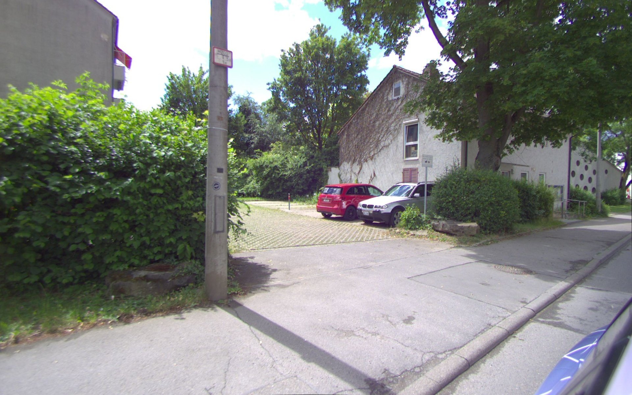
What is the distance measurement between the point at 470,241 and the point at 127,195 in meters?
8.35

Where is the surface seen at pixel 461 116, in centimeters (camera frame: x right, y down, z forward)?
(642, -320, 1402)

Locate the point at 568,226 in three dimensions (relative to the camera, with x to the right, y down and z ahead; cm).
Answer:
(1072, 132, 1362)

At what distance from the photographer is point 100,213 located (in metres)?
4.06

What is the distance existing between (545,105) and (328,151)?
17.6m

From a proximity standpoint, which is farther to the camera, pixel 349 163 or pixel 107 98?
pixel 349 163

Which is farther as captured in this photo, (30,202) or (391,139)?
(391,139)

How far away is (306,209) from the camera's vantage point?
716 inches

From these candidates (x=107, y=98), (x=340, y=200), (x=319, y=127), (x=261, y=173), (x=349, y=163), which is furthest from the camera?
(x=319, y=127)

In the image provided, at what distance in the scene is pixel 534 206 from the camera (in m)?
14.2

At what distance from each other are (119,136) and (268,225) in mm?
6852

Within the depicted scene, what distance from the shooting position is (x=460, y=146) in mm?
16541

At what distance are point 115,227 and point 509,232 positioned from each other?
427 inches

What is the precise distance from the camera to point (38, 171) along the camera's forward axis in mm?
3863

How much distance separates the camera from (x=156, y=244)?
4629 millimetres

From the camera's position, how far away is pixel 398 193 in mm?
12835

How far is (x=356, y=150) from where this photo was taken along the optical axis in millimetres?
23407

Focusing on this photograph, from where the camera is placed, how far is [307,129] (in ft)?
114

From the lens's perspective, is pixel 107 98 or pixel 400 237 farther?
pixel 400 237

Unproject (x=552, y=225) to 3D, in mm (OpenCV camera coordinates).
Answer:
(9740, 1257, 13232)

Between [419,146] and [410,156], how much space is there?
2.61 feet

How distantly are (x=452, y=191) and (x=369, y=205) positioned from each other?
2.92 meters

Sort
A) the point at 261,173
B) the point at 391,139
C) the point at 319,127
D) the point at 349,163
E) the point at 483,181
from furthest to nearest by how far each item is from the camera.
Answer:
1. the point at 319,127
2. the point at 261,173
3. the point at 349,163
4. the point at 391,139
5. the point at 483,181
